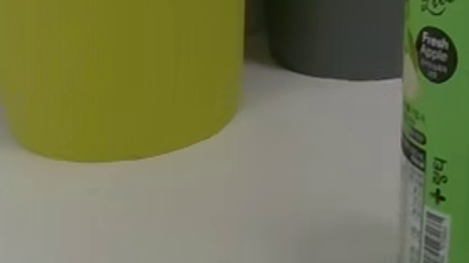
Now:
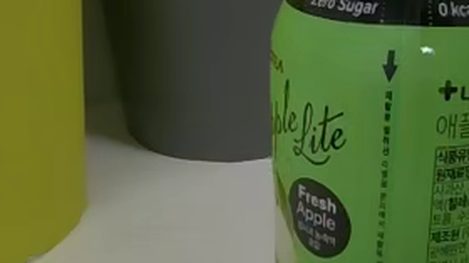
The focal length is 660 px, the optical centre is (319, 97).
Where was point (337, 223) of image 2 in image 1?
[448, 56]
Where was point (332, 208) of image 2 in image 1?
[445, 45]
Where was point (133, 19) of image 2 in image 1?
out of view
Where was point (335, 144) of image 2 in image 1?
out of view
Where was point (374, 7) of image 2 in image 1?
out of view
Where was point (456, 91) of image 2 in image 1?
out of view
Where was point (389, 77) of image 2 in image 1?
out of view
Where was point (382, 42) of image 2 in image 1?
out of view
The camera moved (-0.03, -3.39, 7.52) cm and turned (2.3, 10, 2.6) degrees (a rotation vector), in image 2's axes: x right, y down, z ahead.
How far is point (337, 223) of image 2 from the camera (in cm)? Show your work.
Match in image 1: (448, 56)
Lens distortion: small
With the camera's turn undone = (448, 56) rotated by (-2.3, -10, -2.6) degrees = (330, 80)
Parallax in y = 80 − 223 = -143 px
Pixels from centre = 80 − 97 = -17 px
Depth = (focal length × move down − pixels from centre × move ahead) ÷ parallax = (660 × (-3.39) − (-17) × 7.52) ÷ (-143) = (-2237.4 − (-127.84)) ÷ (-143) = -2109.56 ÷ (-143) = 14.8 cm
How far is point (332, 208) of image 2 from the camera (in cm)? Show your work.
Match in image 1: (445, 45)
Lens distortion: small
With the camera's turn undone = (445, 45) rotated by (-2.3, -10, -2.6) degrees = (326, 69)
Parallax in y = 69 − 208 = -139 px
Pixels from centre = 69 − 97 = -28 px
Depth = (focal length × move down − pixels from centre × move ahead) ÷ parallax = (660 × (-3.39) − (-28) × 7.52) ÷ (-139) = (-2237.4 − (-210.56)) ÷ (-139) = -2026.84 ÷ (-139) = 14.6 cm
